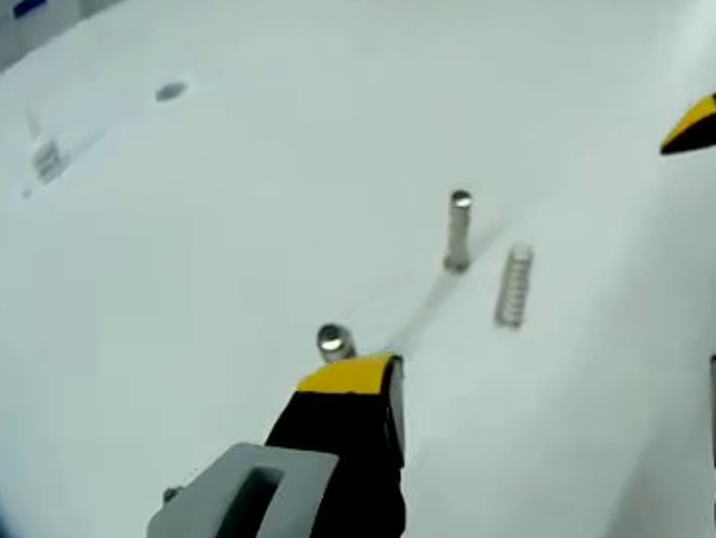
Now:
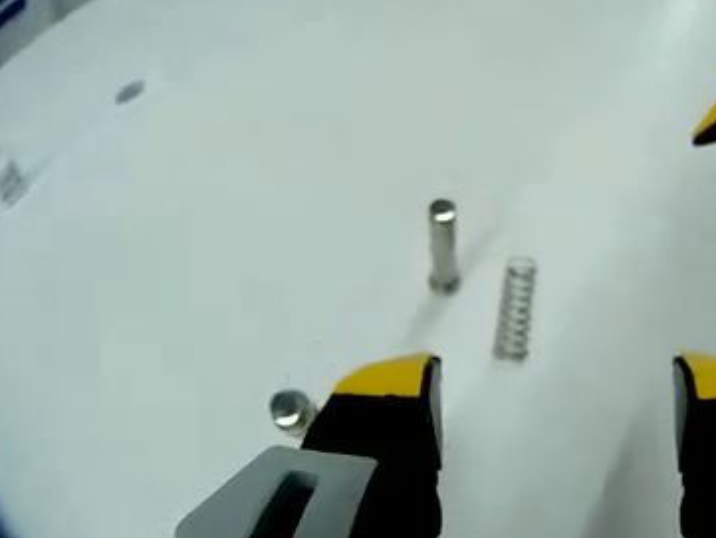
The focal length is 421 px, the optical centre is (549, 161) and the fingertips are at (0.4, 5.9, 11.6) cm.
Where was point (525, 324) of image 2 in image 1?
[522, 298]
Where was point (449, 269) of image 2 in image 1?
[461, 252]
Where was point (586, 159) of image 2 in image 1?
[582, 171]
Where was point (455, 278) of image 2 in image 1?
[466, 261]
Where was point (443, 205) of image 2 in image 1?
[461, 194]
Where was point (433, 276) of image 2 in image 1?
[448, 257]
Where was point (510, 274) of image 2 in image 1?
[511, 259]
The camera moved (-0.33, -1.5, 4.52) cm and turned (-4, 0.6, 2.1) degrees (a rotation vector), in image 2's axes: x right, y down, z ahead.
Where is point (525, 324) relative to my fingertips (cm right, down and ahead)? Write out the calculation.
In image 1: (522, 298)
Lens distortion: small
With the camera's turn undone = (522, 298) rotated by (4, -0.6, -2.1) degrees = (523, 267)
Disparity in y = 267 - 324 = -57 px
Pixels from centre = 267 - 161 = 106 px
Depth = (focal length × move down - pixels from centre × move ahead) / disparity = (421 × (-1.5) - 106 × 4.52) / (-57) = (-631.5 - 479.12) / (-57) = -1110.62 / (-57) = 19.5 cm
Right of the camera ≈ -1.2 cm
Down from the camera ≈ 7.9 cm
Offset = (right, down, depth) - fingertips = (-1.2, 7.9, 19.5) - (0.4, 5.9, 11.6) = (-1.6, 2.0, 7.9) cm
Between the fingers? no
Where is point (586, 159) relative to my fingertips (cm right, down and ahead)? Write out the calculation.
In image 1: (582, 171)
Lens distortion: too large to triangulate
Depth ≈ 29.6 cm
Right of the camera = (x - centre x) × depth / focal length = (586 - 549) × 29.6 / 421 = 2.6 cm
Down from the camera = (y - centre y) × depth / focal length = (159 - 161) × 29.6 / 421 = -0.1 cm
Offset = (right, down, depth) - fingertips = (2.6, -0.1, 29.6) - (0.4, 5.9, 11.6) = (2.2, -6.0, 18.0) cm
Between the fingers? no
